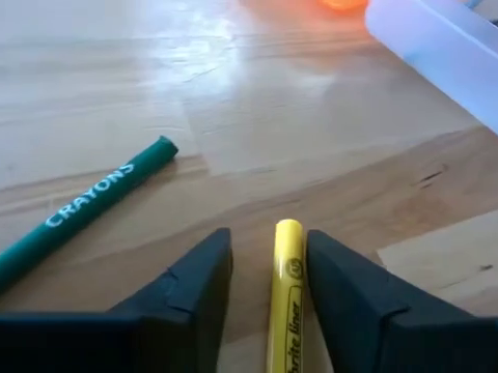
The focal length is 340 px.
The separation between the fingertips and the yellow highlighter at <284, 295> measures 1.6 cm.
